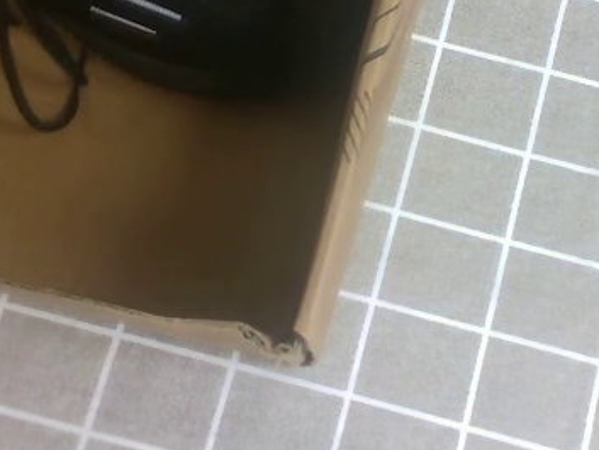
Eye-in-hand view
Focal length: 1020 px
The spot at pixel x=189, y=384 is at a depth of 0.414 m.
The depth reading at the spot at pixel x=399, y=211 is 0.426 m.
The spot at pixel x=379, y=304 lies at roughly 0.419 m from the camera.
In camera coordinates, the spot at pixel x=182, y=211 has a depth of 0.425 m.
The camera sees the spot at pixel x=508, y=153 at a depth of 0.430 m.
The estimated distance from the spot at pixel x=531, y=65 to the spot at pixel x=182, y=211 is 0.163 m.
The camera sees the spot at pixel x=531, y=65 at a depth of 0.437 m.
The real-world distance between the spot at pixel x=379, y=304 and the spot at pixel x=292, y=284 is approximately 0.036 m.
